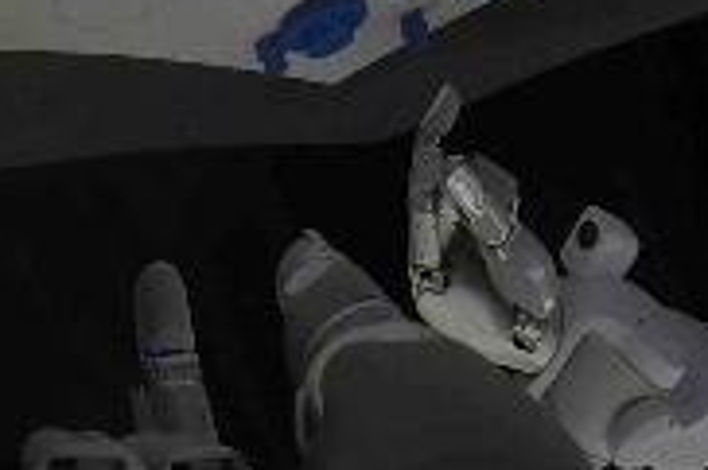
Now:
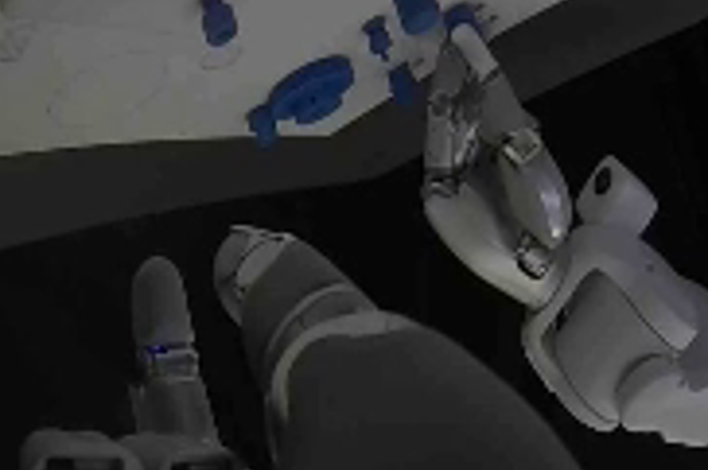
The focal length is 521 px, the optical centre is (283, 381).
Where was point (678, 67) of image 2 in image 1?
[683, 65]
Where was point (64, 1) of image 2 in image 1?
out of view
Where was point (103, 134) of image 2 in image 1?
[108, 40]
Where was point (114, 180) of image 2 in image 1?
[115, 102]
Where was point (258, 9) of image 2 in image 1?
out of view
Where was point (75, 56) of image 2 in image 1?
out of view
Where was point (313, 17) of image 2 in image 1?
out of view
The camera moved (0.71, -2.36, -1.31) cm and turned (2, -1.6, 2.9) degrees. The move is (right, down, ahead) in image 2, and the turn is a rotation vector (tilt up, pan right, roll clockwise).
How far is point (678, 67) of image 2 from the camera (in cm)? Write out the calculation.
In image 1: (683, 65)
Lens distortion: too large to triangulate
Estimated depth ≈ 102.4 cm
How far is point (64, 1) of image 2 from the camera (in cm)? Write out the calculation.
In image 1: out of view, so can't triangulate
Estimated depth ≈ 14.3 cm
